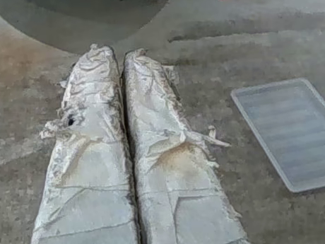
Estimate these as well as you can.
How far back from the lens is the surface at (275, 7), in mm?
1302 mm
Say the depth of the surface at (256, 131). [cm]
98.2 cm
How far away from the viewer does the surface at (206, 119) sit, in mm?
996 mm
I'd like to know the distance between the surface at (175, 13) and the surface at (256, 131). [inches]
17.6 in
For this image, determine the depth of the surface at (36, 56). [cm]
110.0 cm
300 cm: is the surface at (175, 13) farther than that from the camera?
no
